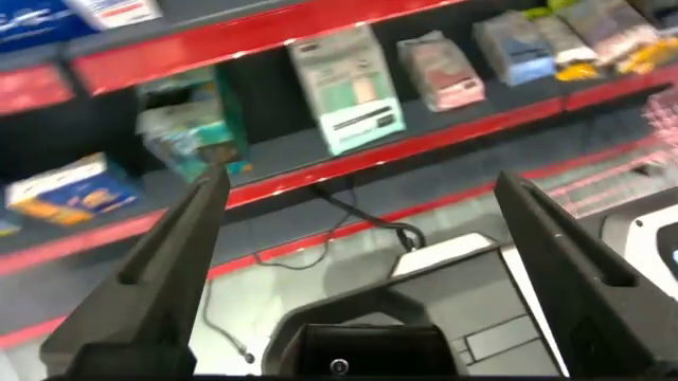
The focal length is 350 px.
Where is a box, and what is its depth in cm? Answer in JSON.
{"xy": [337, 58], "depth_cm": 71.1}
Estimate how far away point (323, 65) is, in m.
0.707
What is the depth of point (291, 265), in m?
1.165
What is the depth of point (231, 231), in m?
1.087
